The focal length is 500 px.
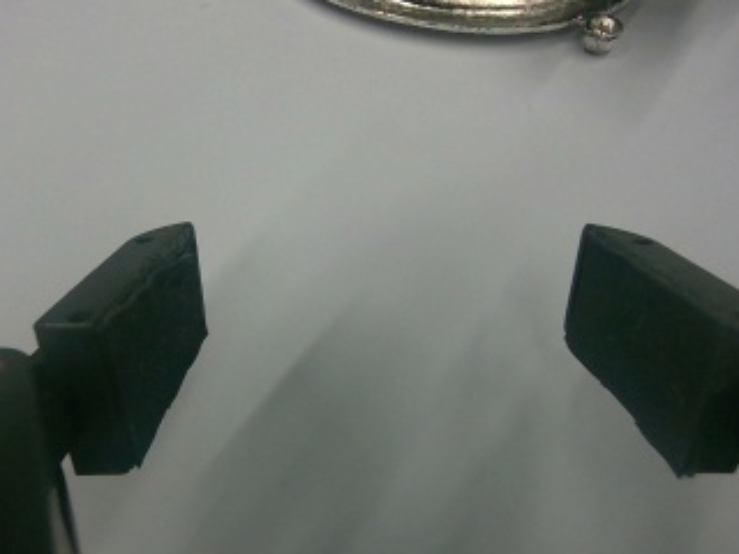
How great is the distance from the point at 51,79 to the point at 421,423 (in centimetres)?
18.2

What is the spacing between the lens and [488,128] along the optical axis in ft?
0.52

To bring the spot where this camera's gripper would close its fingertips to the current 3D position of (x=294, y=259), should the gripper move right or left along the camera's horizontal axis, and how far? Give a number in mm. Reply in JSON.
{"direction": "left", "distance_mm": 22}

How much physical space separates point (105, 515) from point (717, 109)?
0.668 feet

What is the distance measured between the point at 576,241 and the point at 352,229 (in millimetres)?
61

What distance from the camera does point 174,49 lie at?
0.615 ft

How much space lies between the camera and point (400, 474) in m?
0.11

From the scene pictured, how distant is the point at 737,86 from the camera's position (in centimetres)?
16.5

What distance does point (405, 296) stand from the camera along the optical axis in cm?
13.0

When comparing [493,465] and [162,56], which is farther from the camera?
[162,56]

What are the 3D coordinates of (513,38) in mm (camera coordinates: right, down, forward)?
(52, -87, 183)

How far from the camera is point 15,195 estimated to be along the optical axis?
0.504ft

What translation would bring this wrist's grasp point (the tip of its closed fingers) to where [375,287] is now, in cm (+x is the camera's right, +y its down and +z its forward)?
(0.0, 0.7, 2.4)

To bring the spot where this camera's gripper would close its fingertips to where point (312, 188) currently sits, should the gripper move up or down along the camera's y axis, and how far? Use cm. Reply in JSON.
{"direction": "up", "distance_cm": 2.2}

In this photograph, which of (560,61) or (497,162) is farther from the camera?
(560,61)

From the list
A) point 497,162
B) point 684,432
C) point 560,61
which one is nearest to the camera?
point 684,432

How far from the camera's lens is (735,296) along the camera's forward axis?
2.89 inches

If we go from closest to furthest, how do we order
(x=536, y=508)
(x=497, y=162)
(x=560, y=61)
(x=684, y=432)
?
(x=684, y=432), (x=536, y=508), (x=497, y=162), (x=560, y=61)

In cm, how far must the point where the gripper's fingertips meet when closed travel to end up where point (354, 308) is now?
2.5

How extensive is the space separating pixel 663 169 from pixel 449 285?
0.246 ft

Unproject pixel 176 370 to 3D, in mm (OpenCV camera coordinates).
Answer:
(-35, 17, 89)

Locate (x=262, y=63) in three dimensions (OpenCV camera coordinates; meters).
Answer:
(-0.039, -0.078, 0.181)

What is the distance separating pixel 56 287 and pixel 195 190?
4.7 centimetres

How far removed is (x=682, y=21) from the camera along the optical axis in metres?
0.18

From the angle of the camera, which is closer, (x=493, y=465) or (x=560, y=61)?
(x=493, y=465)

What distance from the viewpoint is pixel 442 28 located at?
182mm

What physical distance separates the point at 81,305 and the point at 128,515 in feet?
0.20
